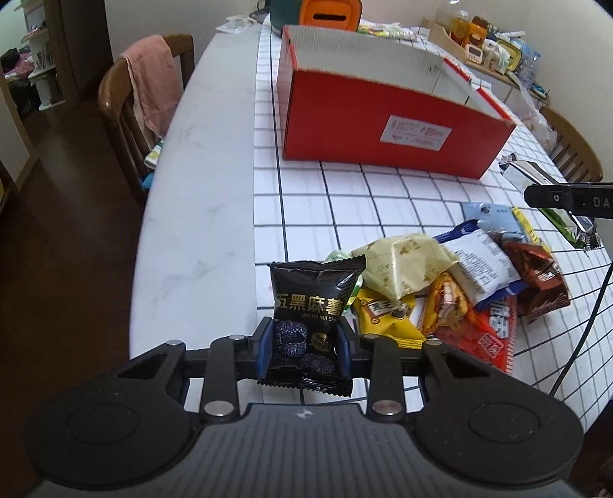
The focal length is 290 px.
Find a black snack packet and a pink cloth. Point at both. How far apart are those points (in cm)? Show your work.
Black snack packet: pixel (312, 306), depth ≈ 13.6 cm
Pink cloth: pixel (149, 88), depth ≈ 51.4 cm
Gap in the image plane ≈ 54.6 cm
Depth gap = 51.4 - 13.6 = 37.8 cm
Total distance = √(gap in the image plane² + depth gap²) = √(54.6² + 37.8²) = 66.4 cm
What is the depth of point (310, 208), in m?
0.273
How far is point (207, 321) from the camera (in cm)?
20.3
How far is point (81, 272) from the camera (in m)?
0.995
